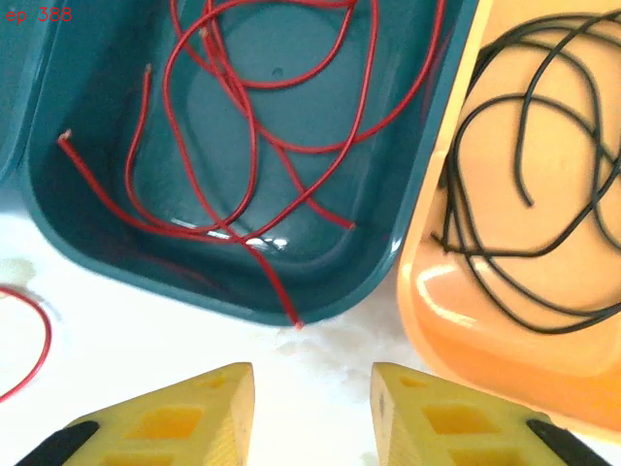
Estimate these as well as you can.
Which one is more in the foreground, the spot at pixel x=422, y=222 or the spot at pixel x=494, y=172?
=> spot at pixel x=422, y=222
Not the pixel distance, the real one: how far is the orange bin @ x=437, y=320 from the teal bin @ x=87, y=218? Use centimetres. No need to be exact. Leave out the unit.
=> 19
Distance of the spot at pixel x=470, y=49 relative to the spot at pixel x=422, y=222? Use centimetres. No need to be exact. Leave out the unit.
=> 7
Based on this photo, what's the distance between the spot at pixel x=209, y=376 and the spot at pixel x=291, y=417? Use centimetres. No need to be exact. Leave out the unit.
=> 16
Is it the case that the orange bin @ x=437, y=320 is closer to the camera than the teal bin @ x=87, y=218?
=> Nope
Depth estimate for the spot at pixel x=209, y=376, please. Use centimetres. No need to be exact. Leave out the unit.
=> 8
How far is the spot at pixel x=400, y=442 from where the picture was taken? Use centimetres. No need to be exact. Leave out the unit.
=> 7
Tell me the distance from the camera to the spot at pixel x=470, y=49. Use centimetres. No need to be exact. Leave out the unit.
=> 15
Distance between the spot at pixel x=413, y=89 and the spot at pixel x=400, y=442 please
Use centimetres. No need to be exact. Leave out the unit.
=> 15
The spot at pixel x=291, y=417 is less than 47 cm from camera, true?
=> Yep
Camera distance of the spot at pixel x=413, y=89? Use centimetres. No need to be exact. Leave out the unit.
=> 18
